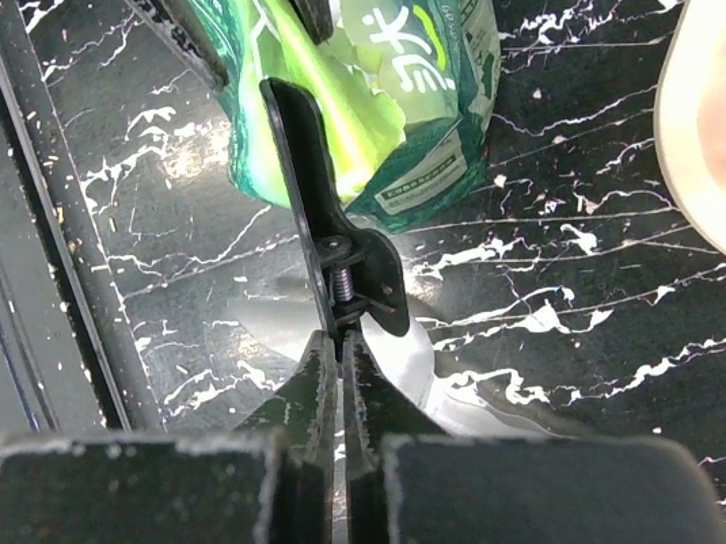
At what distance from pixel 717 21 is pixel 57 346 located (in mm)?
410

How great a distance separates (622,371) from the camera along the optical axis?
0.949 feet

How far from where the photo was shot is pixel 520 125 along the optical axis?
289mm

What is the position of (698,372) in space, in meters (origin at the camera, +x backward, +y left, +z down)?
(-0.281, -0.176, 0.053)

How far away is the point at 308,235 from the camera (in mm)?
135

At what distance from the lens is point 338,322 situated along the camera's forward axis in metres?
0.144

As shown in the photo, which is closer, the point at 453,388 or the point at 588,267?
the point at 588,267

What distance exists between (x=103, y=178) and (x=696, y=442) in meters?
0.389

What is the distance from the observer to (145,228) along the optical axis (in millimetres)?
345

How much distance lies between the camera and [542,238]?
0.958 ft

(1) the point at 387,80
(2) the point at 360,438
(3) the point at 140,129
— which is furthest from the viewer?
(3) the point at 140,129

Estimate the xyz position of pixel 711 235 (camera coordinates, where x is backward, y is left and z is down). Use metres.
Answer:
(-0.200, -0.130, -0.014)

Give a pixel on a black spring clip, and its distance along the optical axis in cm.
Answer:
[316, 191], 13.6 cm

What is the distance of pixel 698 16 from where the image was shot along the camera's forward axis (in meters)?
0.194

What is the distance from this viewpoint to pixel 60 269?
368 millimetres

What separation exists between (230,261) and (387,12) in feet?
0.685

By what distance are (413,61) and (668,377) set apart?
0.740 ft
